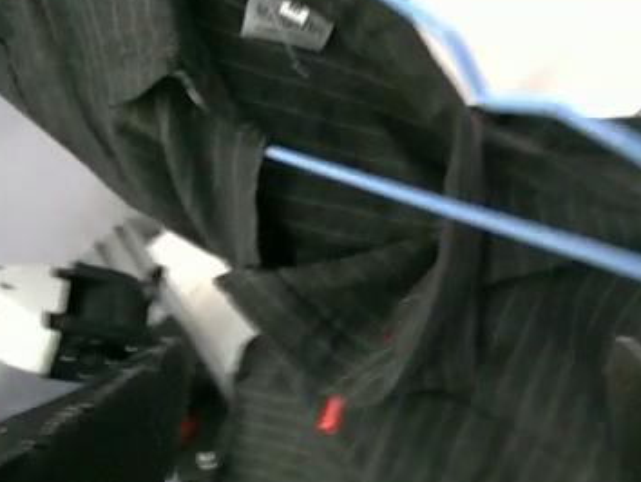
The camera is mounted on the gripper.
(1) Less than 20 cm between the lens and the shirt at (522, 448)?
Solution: no
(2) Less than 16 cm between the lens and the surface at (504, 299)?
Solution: no
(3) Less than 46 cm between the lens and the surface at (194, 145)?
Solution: yes
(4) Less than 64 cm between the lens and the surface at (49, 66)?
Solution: yes
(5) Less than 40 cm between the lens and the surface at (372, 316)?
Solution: yes
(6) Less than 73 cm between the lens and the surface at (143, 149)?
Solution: yes
